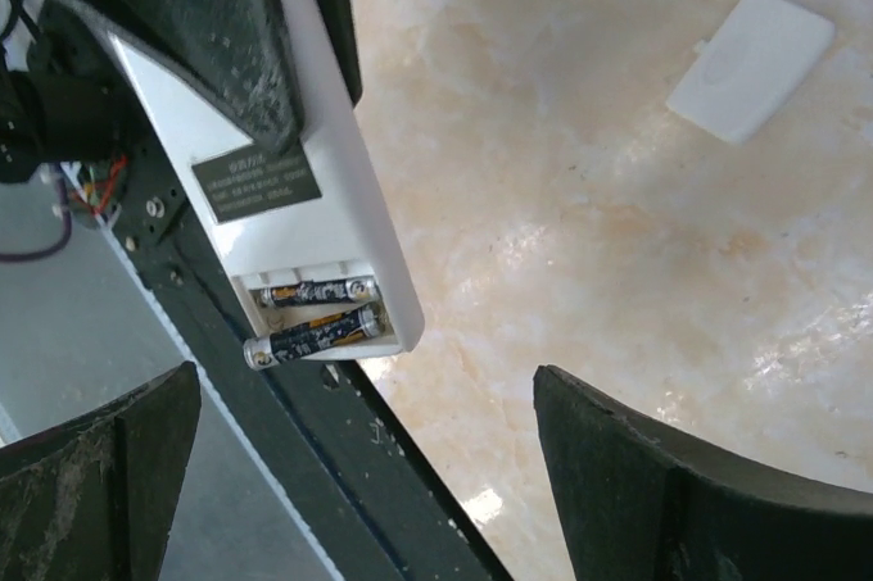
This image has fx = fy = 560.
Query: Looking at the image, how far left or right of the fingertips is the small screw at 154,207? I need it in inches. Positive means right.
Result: -6.4
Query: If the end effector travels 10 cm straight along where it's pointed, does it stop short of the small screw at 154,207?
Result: yes
